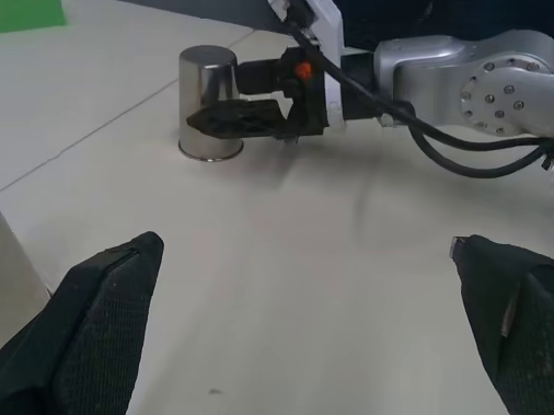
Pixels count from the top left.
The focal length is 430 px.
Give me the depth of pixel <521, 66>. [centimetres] Approximately 25.4 cm.
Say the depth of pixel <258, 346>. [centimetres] Maybe 23.0 cm.
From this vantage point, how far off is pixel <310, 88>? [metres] It's about 0.299 m away.
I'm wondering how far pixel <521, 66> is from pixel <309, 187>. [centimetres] Approximately 16.0 cm.
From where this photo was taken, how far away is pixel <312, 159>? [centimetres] Roughly 36.9 cm.
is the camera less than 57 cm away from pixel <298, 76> Yes.
